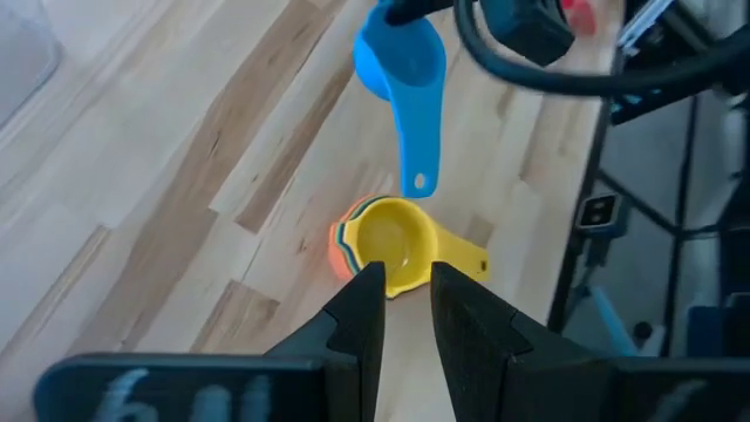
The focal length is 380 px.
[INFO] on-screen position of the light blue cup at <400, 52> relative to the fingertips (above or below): Above.
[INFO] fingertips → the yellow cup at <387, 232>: 20.7 centimetres.
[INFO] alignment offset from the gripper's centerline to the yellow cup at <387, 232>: Left by 0.3 centimetres and down by 6.7 centimetres.
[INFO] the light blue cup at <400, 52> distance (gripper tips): 19.2 centimetres.
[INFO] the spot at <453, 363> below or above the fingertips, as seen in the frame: Below.
